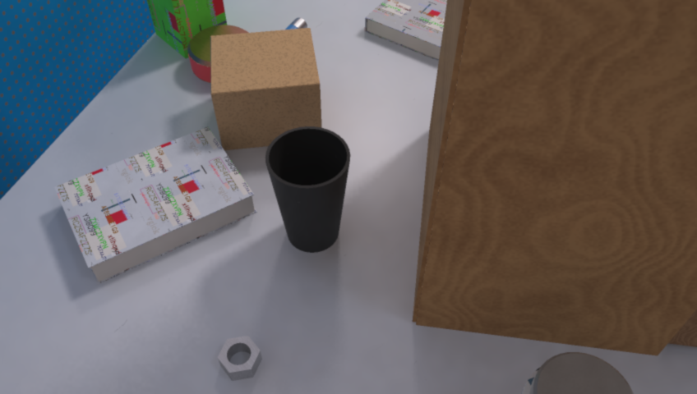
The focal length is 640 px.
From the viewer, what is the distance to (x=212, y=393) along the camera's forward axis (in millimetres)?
547

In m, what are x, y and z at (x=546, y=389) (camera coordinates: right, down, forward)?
(0.126, 0.123, 0.408)

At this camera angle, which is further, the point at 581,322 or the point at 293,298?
the point at 293,298

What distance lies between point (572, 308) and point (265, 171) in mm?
354

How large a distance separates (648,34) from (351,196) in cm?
40.1

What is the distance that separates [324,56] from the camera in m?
0.84

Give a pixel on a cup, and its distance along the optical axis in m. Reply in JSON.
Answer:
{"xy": [309, 167], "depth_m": 0.627}

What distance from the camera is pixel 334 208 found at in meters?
0.59

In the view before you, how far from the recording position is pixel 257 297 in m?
0.61

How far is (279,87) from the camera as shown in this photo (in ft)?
2.21

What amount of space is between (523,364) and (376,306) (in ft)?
0.46

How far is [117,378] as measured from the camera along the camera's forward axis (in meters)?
0.56

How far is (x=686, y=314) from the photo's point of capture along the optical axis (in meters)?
0.51

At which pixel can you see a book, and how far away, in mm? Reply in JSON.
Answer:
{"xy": [154, 203], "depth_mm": 644}

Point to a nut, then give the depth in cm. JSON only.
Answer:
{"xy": [235, 348], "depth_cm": 56.4}

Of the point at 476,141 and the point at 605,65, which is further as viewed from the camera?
the point at 476,141

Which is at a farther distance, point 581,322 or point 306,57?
point 306,57

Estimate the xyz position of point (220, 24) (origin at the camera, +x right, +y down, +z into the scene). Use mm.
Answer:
(-169, -229, 845)

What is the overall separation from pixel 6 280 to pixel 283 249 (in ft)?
0.89

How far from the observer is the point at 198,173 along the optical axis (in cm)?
67.0

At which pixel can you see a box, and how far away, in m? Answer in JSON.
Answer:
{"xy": [263, 85], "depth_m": 0.673}
